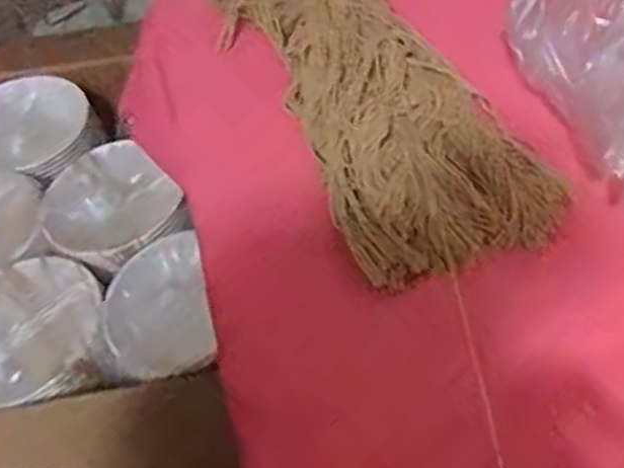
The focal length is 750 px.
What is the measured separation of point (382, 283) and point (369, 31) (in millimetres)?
170

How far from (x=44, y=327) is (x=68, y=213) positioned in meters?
0.145

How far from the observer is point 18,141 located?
1055mm

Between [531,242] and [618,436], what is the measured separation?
0.115 metres

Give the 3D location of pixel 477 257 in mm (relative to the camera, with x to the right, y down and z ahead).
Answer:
(96, 14, 430)

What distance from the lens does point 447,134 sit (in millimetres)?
443

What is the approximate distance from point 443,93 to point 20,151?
752 millimetres

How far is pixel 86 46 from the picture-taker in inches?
43.03

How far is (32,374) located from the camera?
81.9 centimetres

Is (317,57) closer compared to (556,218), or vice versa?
(556,218)

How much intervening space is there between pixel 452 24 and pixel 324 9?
0.790 ft

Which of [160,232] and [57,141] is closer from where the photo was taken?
[160,232]

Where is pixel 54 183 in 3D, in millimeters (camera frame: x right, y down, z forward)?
(-313, -65, 976)

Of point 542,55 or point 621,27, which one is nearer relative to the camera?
point 621,27

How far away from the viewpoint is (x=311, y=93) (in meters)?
0.495

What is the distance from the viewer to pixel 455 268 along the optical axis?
16.95 inches

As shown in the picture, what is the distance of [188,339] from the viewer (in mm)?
807

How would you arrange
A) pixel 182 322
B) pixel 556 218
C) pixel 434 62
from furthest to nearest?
pixel 182 322
pixel 434 62
pixel 556 218

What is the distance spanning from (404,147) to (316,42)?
0.115 metres

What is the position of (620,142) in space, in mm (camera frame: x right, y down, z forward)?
(171, -50, 398)

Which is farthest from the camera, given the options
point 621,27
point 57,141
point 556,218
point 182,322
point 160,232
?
point 57,141

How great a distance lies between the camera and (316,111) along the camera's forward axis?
0.481m

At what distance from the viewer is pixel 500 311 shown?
1.465 ft
